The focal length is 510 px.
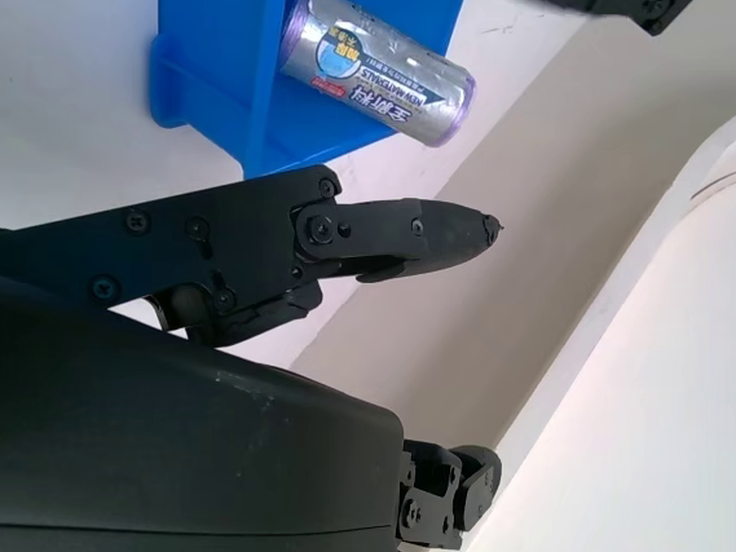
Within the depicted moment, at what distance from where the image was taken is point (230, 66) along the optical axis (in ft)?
0.685

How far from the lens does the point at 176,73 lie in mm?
239

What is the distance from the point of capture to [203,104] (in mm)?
236

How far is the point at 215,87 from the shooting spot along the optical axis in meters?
0.221

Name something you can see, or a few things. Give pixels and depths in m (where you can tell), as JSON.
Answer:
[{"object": "can", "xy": [377, 70]}, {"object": "tray", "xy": [223, 51], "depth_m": 0.209}]

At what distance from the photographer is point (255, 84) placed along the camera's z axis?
201 millimetres
